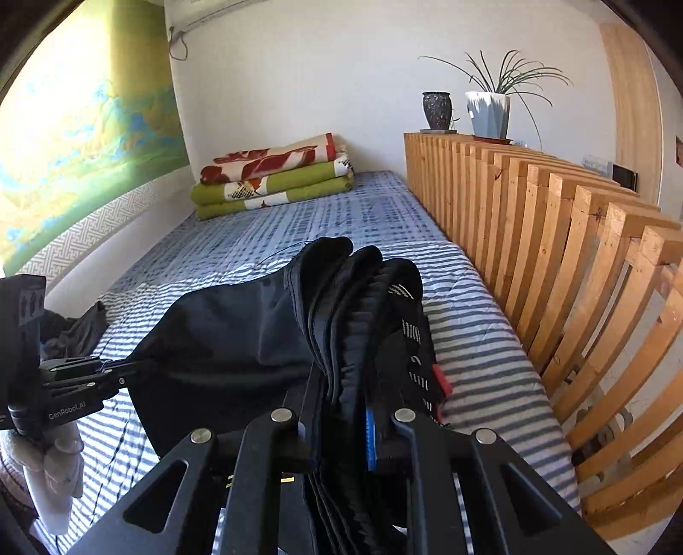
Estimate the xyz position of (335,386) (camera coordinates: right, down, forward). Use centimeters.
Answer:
(-0.3, 3.5, 9.9)

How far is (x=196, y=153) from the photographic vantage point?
4.680ft

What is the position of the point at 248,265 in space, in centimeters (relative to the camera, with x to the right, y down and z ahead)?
(-26.1, -8.6, 69.5)

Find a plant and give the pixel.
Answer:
(503, 87)

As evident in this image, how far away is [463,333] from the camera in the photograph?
39.3 cm

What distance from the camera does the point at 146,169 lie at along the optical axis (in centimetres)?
103.3

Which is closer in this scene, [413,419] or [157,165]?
[413,419]

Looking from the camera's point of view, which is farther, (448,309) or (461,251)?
(461,251)

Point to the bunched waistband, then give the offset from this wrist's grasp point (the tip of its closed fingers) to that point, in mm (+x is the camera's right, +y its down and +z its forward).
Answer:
(363, 299), offset (8, -35, -17)

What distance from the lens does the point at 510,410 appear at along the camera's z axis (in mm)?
270

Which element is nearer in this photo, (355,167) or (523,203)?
(523,203)

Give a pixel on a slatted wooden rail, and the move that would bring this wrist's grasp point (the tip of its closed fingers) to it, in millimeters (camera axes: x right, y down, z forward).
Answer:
[555, 239], offset (295, -115, 142)

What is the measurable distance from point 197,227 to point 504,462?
152.6 centimetres

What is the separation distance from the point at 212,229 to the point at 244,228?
9.24 inches

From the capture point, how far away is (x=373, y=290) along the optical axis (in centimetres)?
11.2

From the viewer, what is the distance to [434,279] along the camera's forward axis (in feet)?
1.702

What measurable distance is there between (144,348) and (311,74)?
171.4 centimetres

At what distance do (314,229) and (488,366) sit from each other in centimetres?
69.8

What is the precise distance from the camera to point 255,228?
3.304 feet

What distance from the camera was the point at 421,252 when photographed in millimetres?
619
